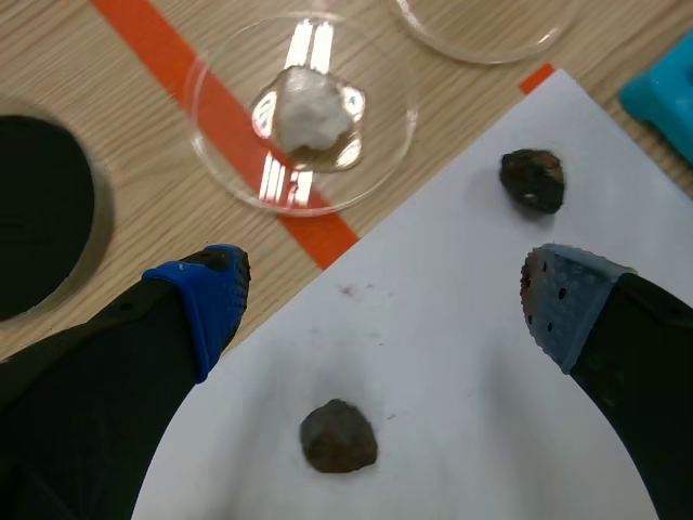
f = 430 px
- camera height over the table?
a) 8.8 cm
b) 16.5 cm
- b
